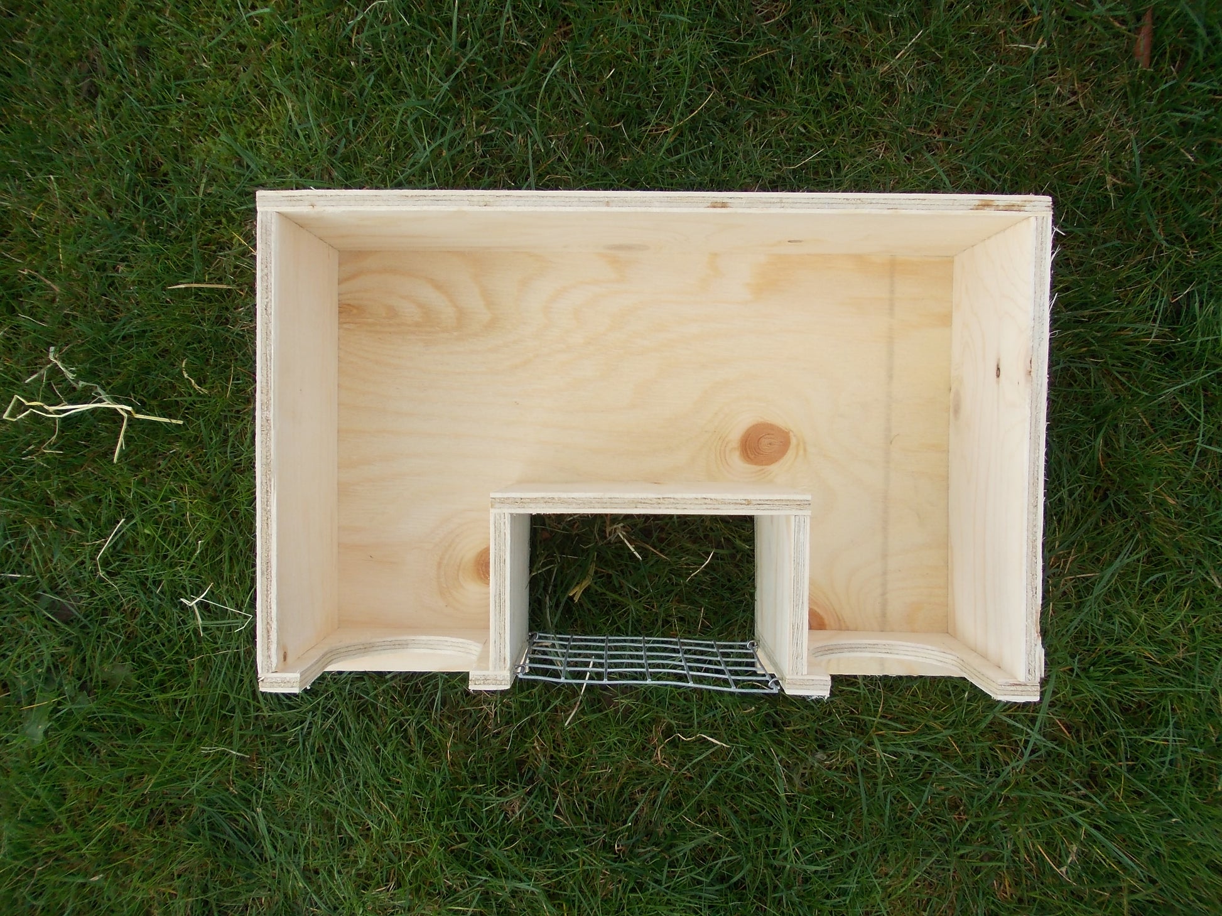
Operator: Quick question, how long is the galvanized wire grid? [inches] Number only.
Robot: 6.8
Operator: Determine the length of the plywood box. [inches] Number only.
Robot: 18.4
Operator: camera to the galvanized wire grid distance pls
[inches] Number only.
Robot: 21.4
Operator: For the log: distance between the galvanized wire grid at (x=647, y=662) and the plywood box at (x=654, y=410)? [inches] Number only.
Robot: 6.6
